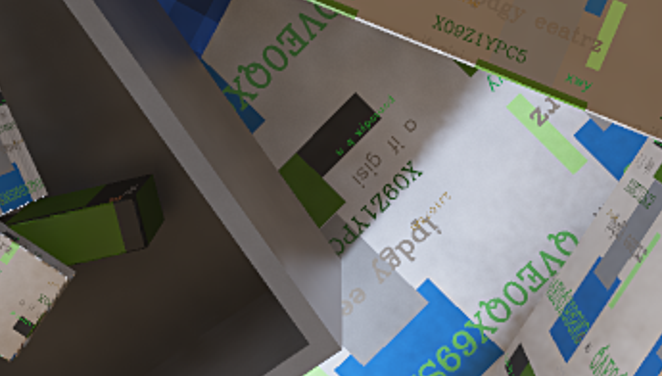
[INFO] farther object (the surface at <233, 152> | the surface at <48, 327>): The surface at <48, 327>.
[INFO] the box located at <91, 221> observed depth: 69.5 centimetres.
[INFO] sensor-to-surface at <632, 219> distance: 70.5 centimetres.
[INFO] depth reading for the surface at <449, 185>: 76.7 centimetres.
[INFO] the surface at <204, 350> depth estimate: 73.8 centimetres.
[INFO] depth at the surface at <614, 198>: 75.4 centimetres.
